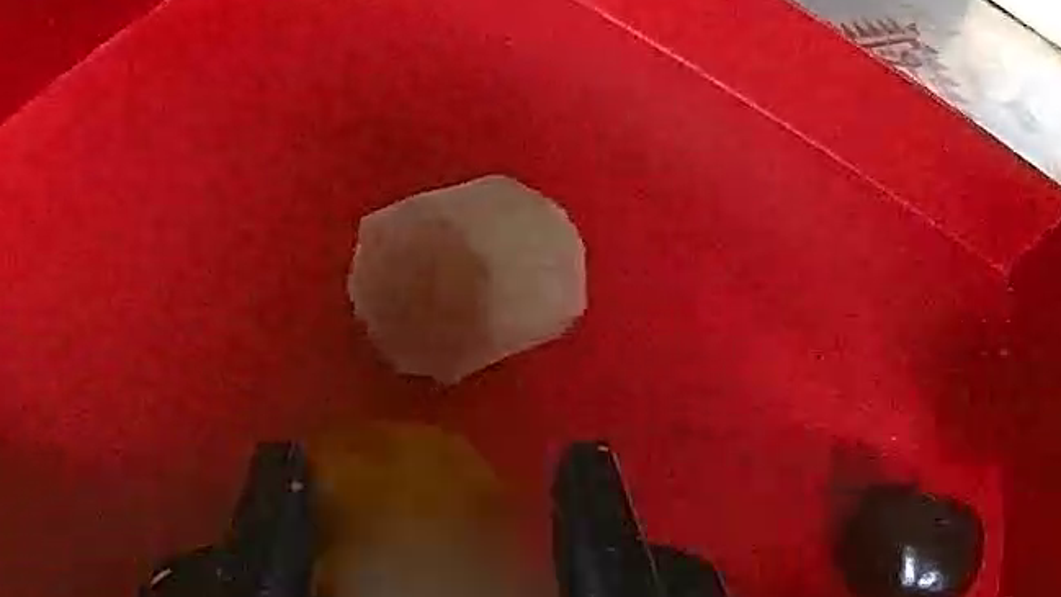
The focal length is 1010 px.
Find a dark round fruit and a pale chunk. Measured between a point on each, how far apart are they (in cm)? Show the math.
Dark round fruit: at (908, 548), depth ≈ 16.0 cm
Pale chunk: at (468, 273), depth ≈ 16.0 cm
Difference in the image plane ≈ 9.5 cm
Depth difference = 16.0 - 16.0 = 0.0 cm
Total distance = √(difference in the image plane² + depth difference²) = √(9.5² + 0.0²) = 9.5 cm
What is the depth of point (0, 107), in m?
0.178
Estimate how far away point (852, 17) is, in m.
0.343
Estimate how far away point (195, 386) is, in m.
0.160
